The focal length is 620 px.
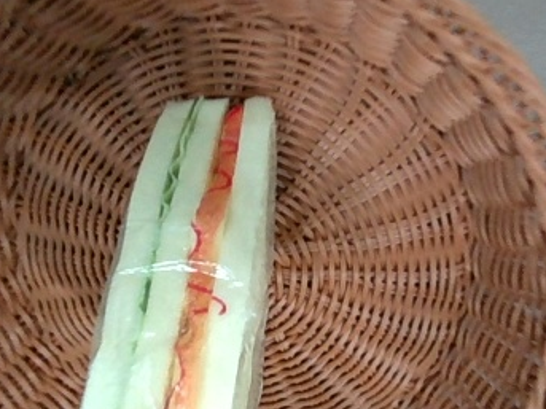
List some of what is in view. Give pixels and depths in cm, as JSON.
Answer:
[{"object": "round reddish-brown wicker basket", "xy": [467, 172], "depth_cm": 25.6}]

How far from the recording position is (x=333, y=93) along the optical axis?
262mm

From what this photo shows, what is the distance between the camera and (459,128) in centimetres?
24.2

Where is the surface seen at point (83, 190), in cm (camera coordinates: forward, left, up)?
(28.9, 8.6, 0.7)

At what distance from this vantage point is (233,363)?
0.20 meters

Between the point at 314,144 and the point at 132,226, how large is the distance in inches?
3.46

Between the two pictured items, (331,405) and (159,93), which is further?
(331,405)

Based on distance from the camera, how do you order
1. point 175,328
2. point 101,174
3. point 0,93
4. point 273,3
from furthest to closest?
point 101,174 → point 0,93 → point 273,3 → point 175,328

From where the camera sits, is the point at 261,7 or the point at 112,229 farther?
the point at 112,229

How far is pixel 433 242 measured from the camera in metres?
0.27

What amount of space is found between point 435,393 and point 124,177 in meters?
0.17

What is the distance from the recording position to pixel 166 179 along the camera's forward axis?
0.23 m

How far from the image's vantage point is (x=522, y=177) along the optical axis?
22.1 centimetres

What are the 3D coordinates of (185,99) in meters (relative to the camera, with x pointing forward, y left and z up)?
(0.271, 0.038, 0.046)

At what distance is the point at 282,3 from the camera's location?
0.24 meters

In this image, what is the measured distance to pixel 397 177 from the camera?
0.26m

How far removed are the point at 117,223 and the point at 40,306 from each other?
0.208 feet

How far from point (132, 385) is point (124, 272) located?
3.9 centimetres
